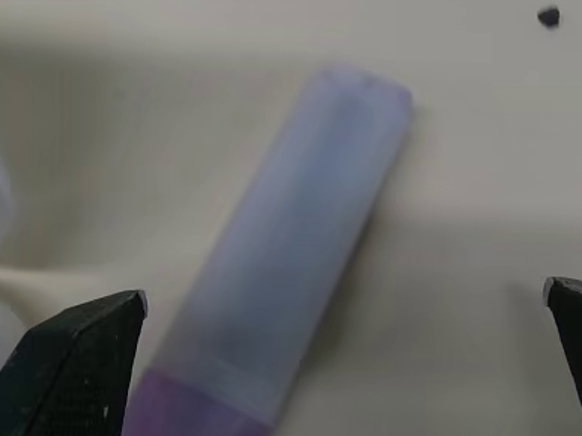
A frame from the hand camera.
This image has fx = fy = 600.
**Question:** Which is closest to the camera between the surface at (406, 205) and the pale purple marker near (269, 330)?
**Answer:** pale purple marker near (269, 330)

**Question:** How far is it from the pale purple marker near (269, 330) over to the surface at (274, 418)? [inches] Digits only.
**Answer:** 0.7

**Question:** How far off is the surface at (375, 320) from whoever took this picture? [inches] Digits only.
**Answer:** 5.1

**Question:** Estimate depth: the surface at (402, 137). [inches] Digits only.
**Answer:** 5.8

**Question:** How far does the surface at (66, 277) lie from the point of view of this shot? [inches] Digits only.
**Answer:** 5.3

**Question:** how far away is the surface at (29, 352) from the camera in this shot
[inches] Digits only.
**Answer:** 2.8

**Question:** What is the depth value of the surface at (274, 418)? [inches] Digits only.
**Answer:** 4.6

